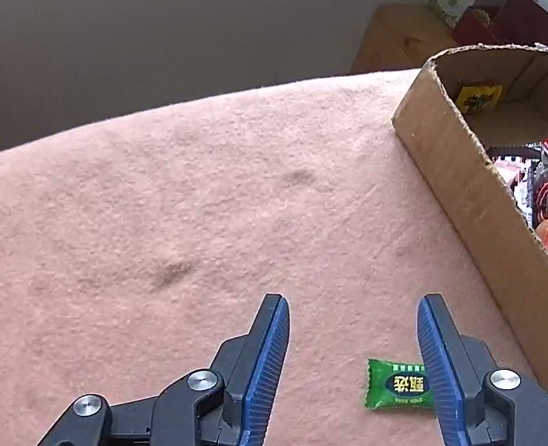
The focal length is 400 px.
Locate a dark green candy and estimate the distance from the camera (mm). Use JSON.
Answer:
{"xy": [394, 384], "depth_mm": 194}

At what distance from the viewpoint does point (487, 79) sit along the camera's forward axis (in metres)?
0.27

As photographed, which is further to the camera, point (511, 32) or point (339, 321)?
point (511, 32)

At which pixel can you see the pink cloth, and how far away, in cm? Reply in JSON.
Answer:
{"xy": [104, 226], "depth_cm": 21.6}

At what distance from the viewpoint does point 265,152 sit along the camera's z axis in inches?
9.90

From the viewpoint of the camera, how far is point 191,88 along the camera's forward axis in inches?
32.58

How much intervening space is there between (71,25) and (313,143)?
0.56 meters

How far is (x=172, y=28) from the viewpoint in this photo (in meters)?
0.66

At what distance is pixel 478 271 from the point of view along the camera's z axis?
0.23 metres

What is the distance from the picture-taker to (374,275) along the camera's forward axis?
0.23m

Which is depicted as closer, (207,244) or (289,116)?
(207,244)

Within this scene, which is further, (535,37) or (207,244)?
(535,37)

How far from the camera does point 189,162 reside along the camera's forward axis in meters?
0.24

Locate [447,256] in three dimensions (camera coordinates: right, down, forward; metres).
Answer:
(0.111, 0.023, 0.237)

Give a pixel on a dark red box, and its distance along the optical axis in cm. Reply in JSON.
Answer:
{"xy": [542, 26], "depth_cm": 57.7}

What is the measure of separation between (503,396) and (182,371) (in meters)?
0.16

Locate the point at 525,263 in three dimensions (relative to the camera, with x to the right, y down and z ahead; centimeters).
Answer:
(13.5, 2.4, 18.3)

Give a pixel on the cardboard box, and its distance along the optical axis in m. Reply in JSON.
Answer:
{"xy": [465, 187], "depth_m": 0.216}

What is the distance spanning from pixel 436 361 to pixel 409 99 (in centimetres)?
20.2

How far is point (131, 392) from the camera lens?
181 mm

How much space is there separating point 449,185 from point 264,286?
0.430 feet
